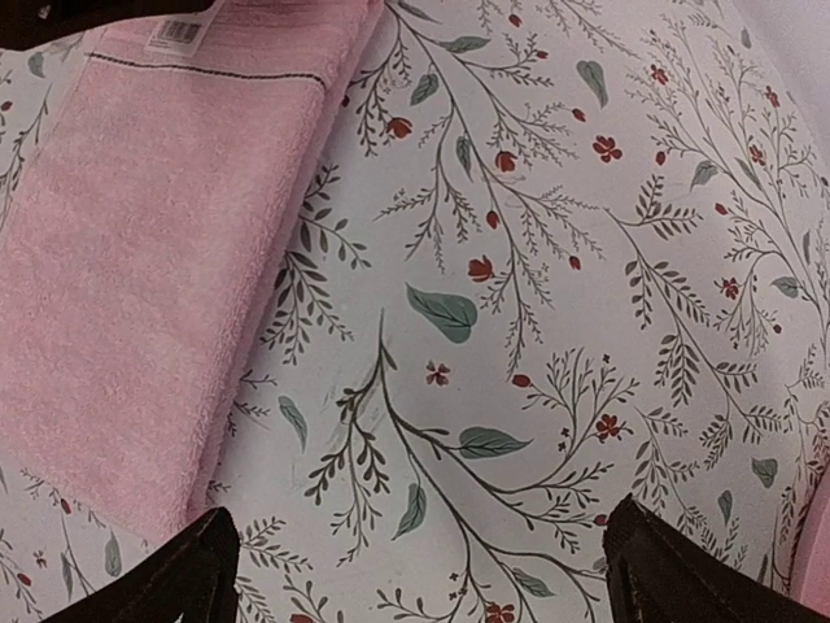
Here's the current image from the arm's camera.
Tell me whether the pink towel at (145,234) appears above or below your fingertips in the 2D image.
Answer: The pink towel at (145,234) appears above the fingertips in the 2D image.
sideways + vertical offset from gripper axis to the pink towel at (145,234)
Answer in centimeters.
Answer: It's 11.9 cm to the left and 4.6 cm up.
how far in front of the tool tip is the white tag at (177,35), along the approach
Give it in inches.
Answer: Roughly 6.1 in.
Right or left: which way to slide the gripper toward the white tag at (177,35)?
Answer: Left for the white tag at (177,35).
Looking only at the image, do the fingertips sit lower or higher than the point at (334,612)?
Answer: The fingertips are higher in the image.
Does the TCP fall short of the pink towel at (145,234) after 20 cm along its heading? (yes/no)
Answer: no
